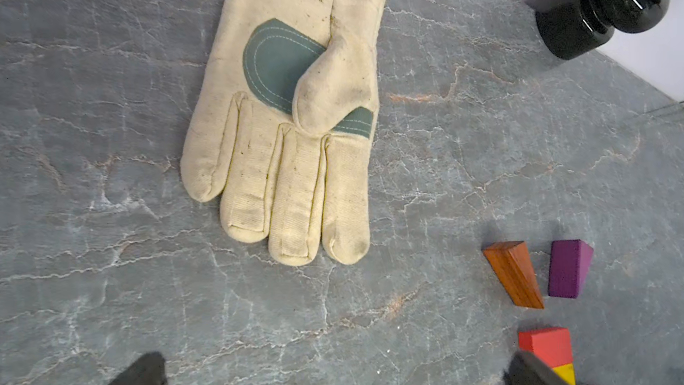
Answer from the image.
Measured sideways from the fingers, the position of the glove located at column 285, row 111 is 32 mm to the left.
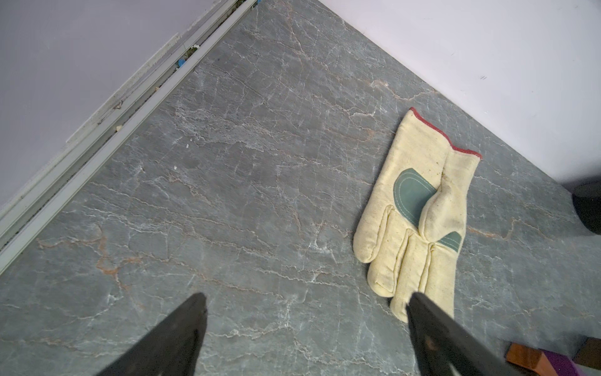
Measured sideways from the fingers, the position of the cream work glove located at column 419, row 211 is 147 mm to the right.
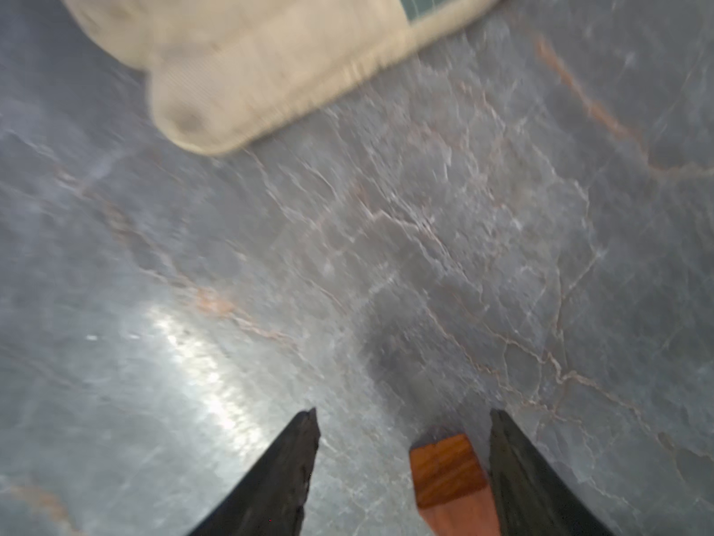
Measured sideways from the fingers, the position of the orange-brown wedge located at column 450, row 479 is 20 mm to the right.
